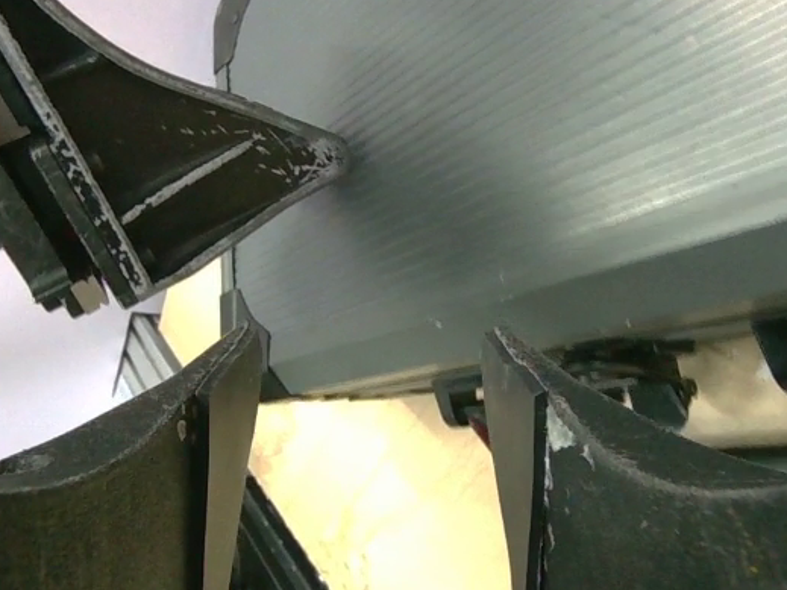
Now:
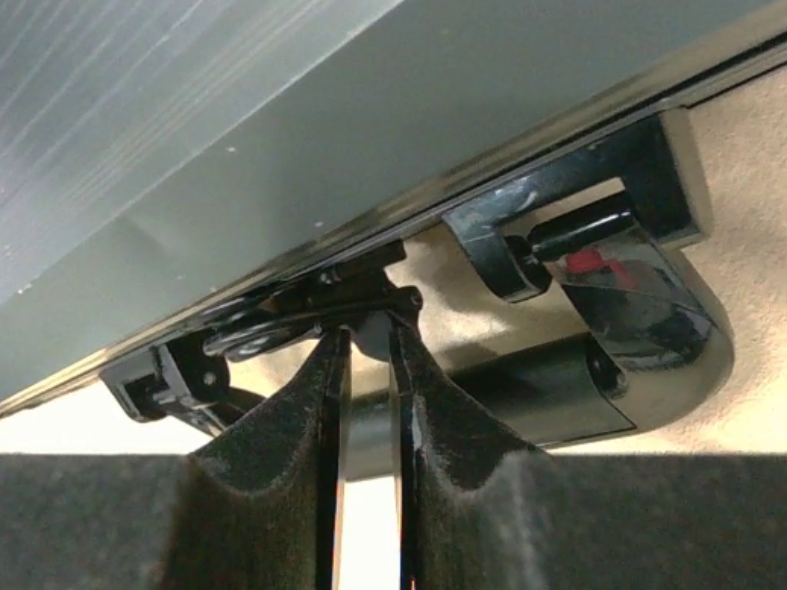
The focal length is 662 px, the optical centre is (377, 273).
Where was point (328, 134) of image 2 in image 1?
[748, 257]
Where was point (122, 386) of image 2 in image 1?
[447, 394]
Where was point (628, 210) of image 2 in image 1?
out of view
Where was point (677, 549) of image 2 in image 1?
on the gripper
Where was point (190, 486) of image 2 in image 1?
on the gripper
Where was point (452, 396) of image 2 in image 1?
on the gripper
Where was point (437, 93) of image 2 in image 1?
out of view
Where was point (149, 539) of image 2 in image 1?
on the gripper
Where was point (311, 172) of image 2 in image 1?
[729, 273]
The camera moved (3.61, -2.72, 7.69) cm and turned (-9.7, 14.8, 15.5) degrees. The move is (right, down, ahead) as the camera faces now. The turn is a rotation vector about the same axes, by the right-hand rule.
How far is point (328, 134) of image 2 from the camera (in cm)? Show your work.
In image 1: (748, 257)
Lens distortion: small
Corrected for the turn = (748, 257) rotated by (9.7, -14.8, -15.5) degrees = (526, 81)
Disparity in x = 526 - 328 = 198 px
Pixels from centre = 526 - 377 = 149 px
Depth = (focal length * move right - pixels from centre * move ahead) / disparity = (662 * 3.61 - 149 * 7.69) / 198 = (2389.82 - 1145.81) / 198 = 1244.01 / 198 = 6.3 cm
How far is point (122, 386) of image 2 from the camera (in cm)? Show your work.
In image 1: (447, 394)
Lens distortion: small
Corrected for the turn = (447, 394) rotated by (9.7, -14.8, -15.5) degrees = (291, 282)
Disparity in x = 291 - 122 = 169 px
Pixels from centre = 291 - 377 = -86 px
Depth = (focal length * move right - pixels from centre * move ahead) / disparity = (662 * 3.61 - (-86) * 7.69) / 169 = (2389.82 - (-661.34)) / 169 = 3051.16 / 169 = 18.1 cm
